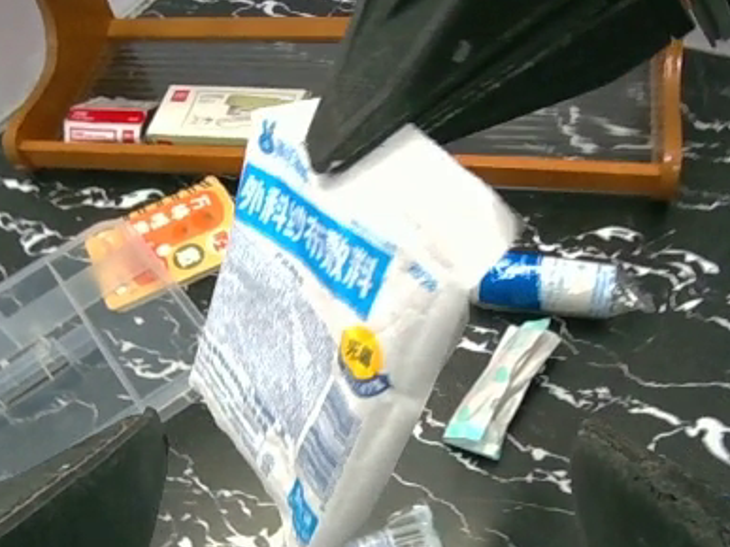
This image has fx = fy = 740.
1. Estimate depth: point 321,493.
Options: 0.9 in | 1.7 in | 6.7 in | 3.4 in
6.7 in
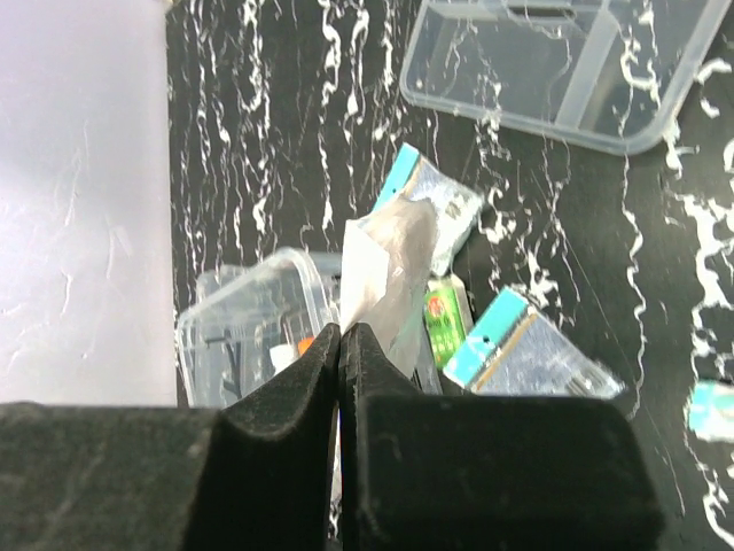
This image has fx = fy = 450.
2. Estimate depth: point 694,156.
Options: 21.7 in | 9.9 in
9.9 in
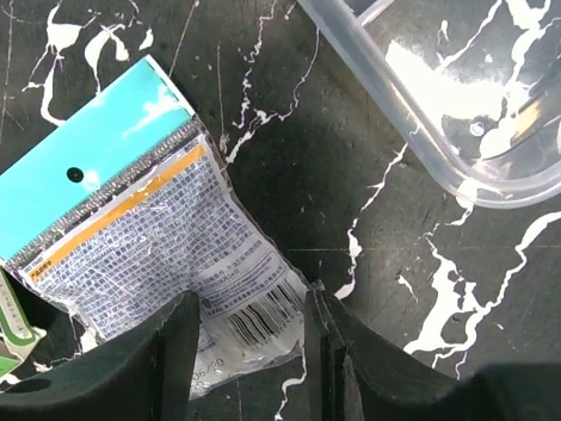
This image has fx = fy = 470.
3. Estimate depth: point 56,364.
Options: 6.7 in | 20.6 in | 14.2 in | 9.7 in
6.7 in
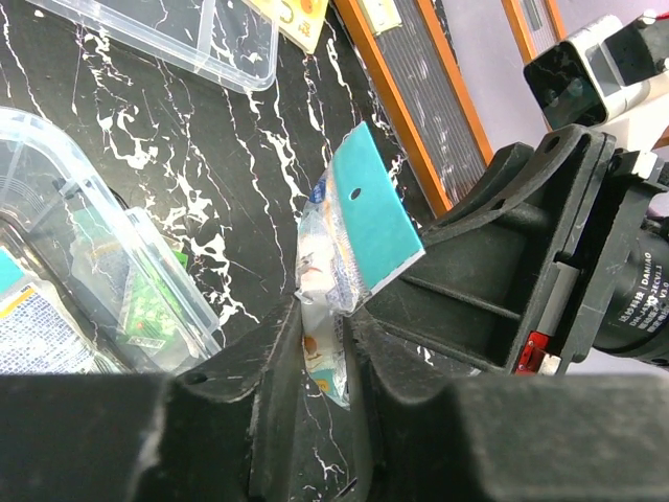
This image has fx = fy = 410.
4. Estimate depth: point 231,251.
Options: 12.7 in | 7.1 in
12.7 in
